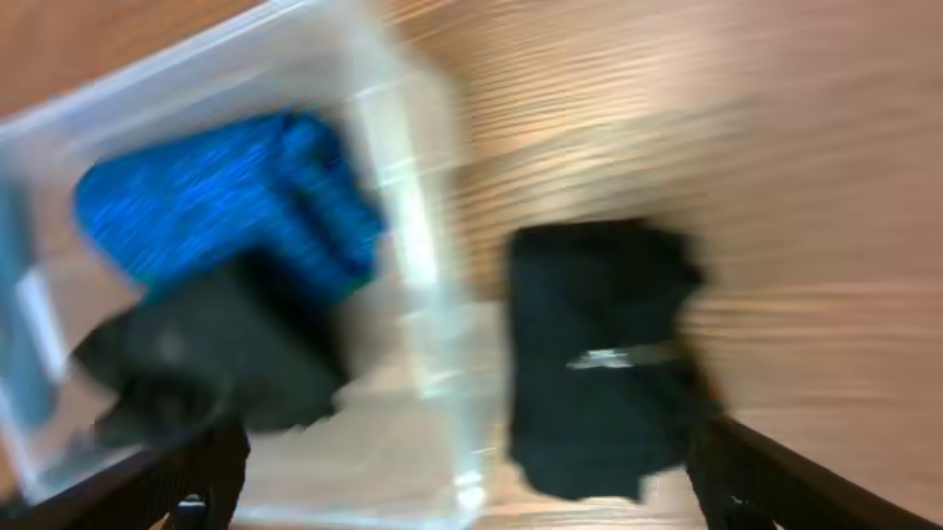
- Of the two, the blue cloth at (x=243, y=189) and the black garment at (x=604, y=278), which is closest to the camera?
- The black garment.
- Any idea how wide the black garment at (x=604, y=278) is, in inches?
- Approx. 4.2 inches.
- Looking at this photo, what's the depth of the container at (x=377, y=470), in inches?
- Approx. 16.9 inches.
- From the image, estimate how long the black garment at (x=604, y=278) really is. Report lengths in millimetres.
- Approx. 187 millimetres.
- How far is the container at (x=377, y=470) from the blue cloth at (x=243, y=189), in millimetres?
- Approx. 269 millimetres.
